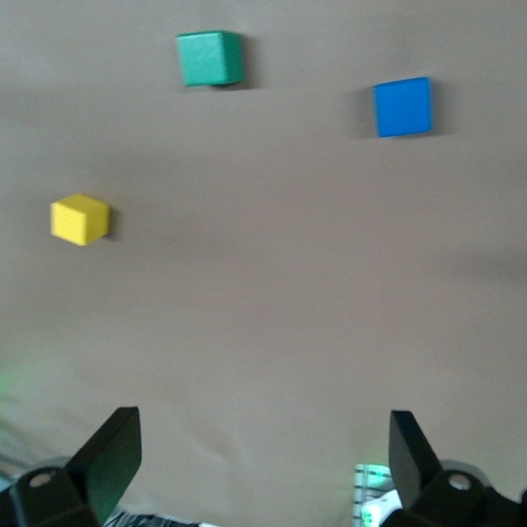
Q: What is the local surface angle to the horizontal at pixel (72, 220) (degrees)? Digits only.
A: 4
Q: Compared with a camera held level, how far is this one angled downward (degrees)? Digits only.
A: 58
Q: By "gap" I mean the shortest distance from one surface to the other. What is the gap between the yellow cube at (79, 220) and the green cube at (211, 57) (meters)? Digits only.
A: 0.228
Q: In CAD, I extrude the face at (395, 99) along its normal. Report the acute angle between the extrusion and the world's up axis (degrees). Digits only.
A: 6
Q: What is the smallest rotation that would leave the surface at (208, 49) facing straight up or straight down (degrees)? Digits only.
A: 1
